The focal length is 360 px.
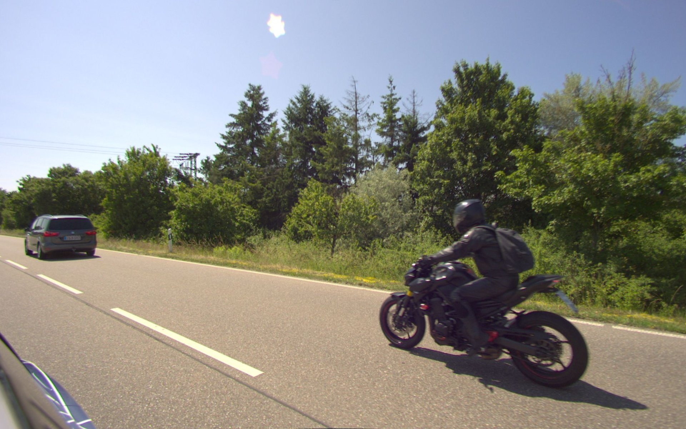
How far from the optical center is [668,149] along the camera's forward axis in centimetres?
845

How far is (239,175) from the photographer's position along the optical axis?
32.6m

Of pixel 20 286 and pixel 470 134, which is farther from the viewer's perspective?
pixel 470 134

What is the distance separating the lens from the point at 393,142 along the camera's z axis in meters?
23.7

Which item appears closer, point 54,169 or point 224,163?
point 224,163

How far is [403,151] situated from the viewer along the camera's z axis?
22813 millimetres

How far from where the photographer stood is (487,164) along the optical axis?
13.4 metres

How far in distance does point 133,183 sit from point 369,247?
2069cm

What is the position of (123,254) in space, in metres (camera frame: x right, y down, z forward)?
(-9.73, 1.81, 16.23)

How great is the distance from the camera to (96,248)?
12792 mm

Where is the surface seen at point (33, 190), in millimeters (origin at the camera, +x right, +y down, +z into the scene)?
(-31973, -2357, 37471)

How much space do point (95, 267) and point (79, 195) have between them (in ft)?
110

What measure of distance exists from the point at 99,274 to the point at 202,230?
35.8ft

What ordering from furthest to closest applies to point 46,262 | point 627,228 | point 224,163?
1. point 224,163
2. point 46,262
3. point 627,228

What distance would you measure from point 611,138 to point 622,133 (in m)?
0.67

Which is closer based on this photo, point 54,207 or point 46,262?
point 46,262

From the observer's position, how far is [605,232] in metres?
9.60

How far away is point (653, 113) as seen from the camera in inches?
314

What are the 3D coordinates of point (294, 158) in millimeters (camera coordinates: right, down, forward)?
(-3309, -4120, 27480)

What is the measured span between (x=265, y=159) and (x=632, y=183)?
2779 cm

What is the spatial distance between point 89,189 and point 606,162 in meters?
45.9

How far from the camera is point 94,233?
12.8 m

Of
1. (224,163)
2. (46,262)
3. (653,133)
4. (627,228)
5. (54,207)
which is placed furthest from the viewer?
(54,207)
